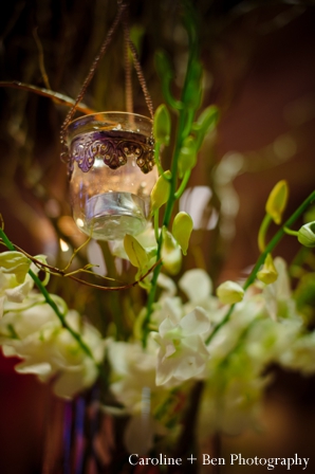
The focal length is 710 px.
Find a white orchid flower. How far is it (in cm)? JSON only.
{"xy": [182, 348], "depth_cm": 50.9}
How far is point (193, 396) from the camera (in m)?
0.59
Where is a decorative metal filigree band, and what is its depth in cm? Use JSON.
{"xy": [112, 150], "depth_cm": 47.3}
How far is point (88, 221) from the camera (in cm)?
47.5
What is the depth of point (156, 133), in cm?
47.3
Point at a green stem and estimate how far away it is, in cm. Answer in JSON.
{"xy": [174, 166], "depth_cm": 49.1}
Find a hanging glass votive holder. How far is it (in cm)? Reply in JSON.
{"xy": [111, 172], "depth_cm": 47.7}
